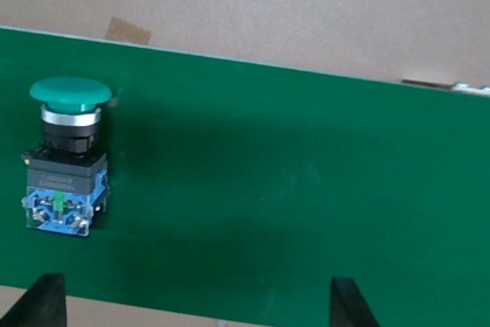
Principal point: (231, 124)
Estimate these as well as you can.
Input: hey, could you tell me where the green-capped button is compared to the gripper's fingertips? i'd like x, y, z in inches, with the camera's axes being x right, y up, z backward.
Output: [-2.7, 2.9, -2.3]
